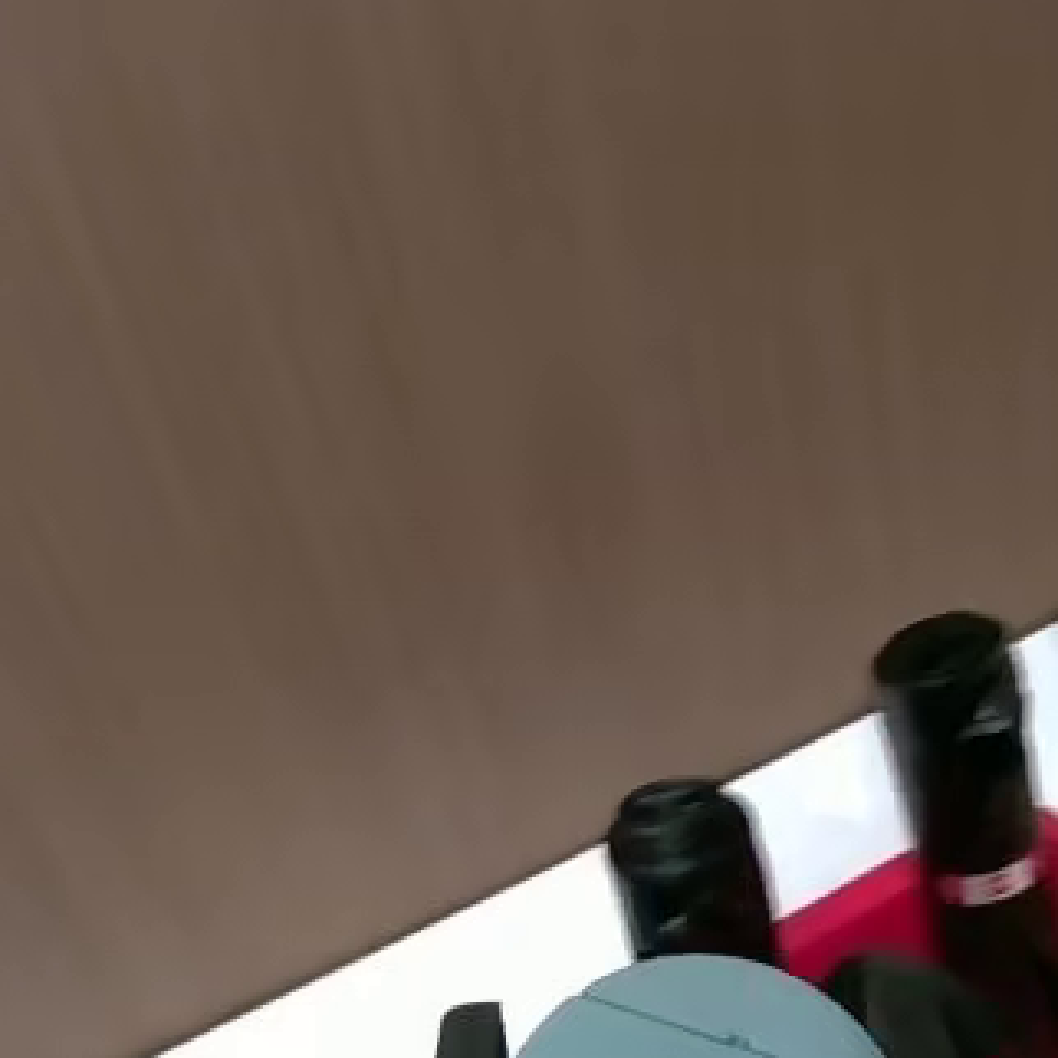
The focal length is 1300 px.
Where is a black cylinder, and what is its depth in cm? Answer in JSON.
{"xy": [685, 862], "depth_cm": 33.5}
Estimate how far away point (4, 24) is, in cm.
37.3
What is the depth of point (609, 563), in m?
0.536
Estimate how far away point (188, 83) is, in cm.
40.0
